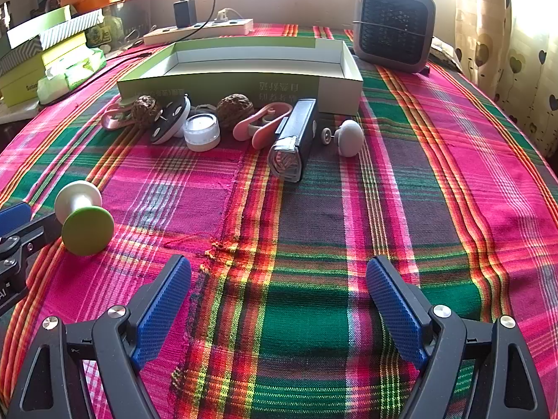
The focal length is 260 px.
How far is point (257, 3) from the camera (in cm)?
56.7
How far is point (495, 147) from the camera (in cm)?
20.0
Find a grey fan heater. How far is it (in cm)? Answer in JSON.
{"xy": [393, 24], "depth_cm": 27.5}
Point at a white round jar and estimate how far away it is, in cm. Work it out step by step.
Pixel: (203, 129)
Endpoints: (183, 136), (219, 128)
Apparent size = sqrt((219 - 183)**2 + (136 - 128)**2) = 37 px
True size ~ 2.7 cm
Depth = focal length * true size / apparent size = 260 * 2.7 / 37 = 19.0 cm
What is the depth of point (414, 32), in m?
0.267
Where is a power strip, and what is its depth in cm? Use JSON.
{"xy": [229, 28], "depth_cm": 45.2}
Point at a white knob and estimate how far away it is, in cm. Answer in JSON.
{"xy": [350, 138], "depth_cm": 17.0}
